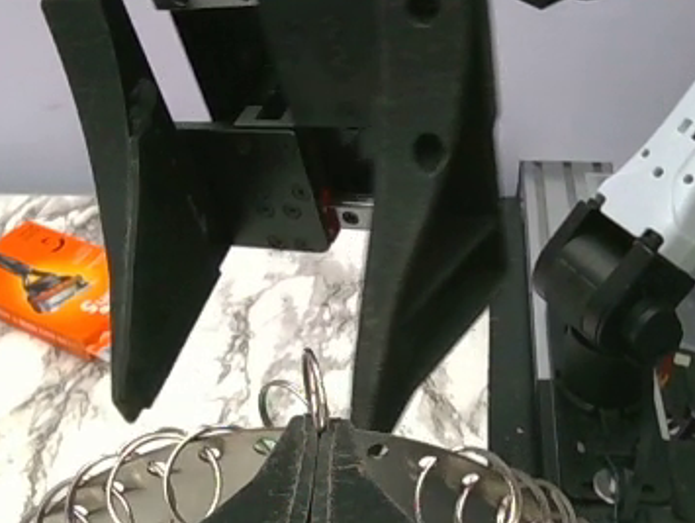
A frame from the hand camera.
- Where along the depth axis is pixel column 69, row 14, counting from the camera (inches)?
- 8.5 inches
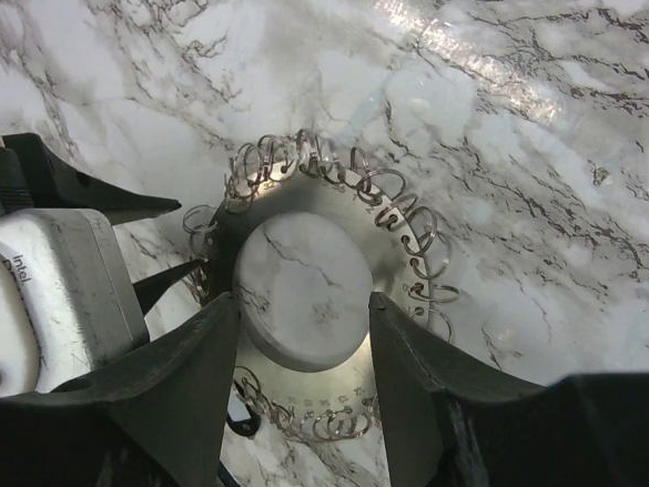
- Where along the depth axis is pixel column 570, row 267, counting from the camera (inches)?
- 6.9 inches
